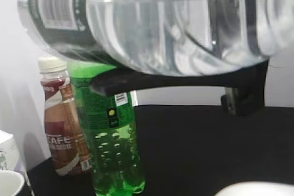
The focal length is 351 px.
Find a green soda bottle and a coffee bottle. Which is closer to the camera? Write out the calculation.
Green soda bottle: pixel (112, 129), depth ~ 38.0 cm
Coffee bottle: pixel (62, 119), depth ~ 45.1 cm
Depths: 38.0 < 45.1
Answer: green soda bottle
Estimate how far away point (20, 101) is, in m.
0.500
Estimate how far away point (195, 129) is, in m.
0.594
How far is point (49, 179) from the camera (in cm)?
47.2
